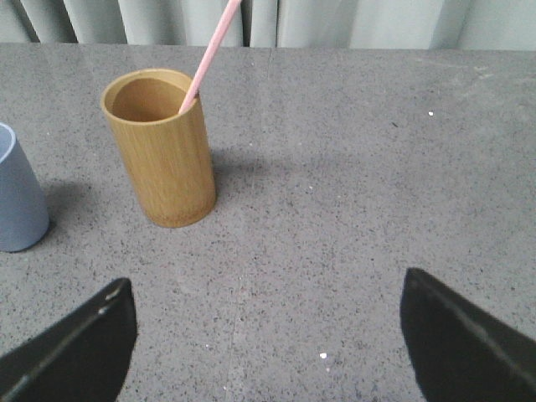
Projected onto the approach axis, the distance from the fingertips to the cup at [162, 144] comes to 220 millimetres.
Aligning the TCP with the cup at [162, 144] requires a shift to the left.
